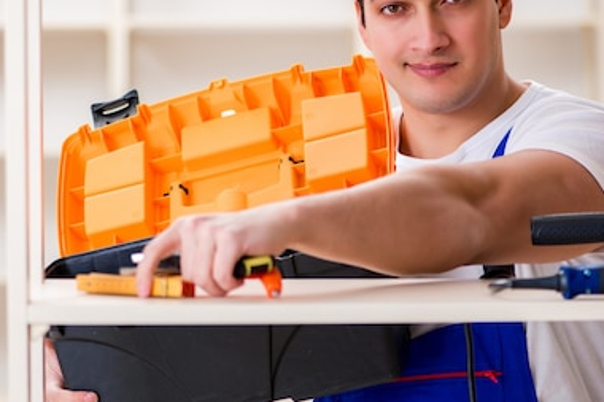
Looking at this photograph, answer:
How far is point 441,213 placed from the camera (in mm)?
1112

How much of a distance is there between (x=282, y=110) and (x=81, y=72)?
2537 mm

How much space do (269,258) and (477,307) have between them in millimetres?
186

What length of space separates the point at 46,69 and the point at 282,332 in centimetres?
293

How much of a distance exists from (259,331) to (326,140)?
14.2 inches

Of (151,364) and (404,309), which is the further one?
(151,364)

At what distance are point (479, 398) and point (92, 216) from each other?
551 millimetres

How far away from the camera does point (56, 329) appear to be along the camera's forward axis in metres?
1.29

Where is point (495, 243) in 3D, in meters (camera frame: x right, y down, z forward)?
(0.19, 0.04, 1.16)

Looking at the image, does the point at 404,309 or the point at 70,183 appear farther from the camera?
the point at 70,183

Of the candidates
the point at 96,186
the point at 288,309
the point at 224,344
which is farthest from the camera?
the point at 96,186

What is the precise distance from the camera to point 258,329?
1236 millimetres

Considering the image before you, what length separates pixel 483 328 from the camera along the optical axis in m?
1.39

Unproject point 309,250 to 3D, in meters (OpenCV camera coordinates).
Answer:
(0.01, 0.04, 1.04)

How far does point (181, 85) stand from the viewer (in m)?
4.01

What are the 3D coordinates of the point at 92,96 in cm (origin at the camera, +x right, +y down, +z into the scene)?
(-73, -37, 399)

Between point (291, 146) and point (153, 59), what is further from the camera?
point (153, 59)

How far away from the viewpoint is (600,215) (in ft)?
3.56

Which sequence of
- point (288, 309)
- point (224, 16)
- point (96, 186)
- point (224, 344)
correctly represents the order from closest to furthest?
point (288, 309)
point (224, 344)
point (96, 186)
point (224, 16)

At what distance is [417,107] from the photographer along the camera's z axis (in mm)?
1654

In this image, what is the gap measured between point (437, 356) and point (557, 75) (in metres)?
2.83

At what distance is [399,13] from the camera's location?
162 centimetres

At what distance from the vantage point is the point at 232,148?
1556 millimetres
